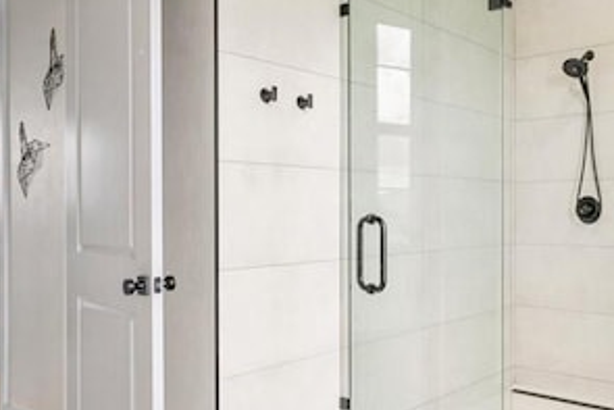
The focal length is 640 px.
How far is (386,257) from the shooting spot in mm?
2185

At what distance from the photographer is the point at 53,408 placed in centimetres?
329

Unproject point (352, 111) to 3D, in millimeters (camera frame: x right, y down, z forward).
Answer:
(165, -321, 2192)

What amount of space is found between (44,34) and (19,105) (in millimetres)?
431

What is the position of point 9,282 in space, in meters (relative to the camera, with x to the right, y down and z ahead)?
(-1.47, 0.39, 3.69)

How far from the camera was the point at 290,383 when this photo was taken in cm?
254

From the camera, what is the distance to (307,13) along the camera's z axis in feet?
8.62

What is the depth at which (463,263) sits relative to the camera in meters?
2.39

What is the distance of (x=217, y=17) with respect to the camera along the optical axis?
2.35m

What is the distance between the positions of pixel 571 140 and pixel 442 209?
1.29m

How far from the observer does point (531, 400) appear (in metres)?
3.14

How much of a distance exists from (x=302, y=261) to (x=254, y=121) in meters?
0.58

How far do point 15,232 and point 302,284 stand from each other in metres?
1.76

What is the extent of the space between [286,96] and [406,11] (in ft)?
1.92

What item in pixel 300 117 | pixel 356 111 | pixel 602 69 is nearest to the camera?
pixel 356 111

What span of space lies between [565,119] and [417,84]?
1.33 m

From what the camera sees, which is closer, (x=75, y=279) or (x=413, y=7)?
(x=413, y=7)

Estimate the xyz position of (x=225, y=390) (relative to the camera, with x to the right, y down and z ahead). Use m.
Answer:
(-0.26, 0.65, 2.34)

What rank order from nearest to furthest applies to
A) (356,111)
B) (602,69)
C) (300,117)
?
(356,111), (300,117), (602,69)

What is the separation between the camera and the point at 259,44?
96.8 inches

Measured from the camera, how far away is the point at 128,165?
236 centimetres

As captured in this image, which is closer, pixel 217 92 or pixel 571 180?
pixel 217 92
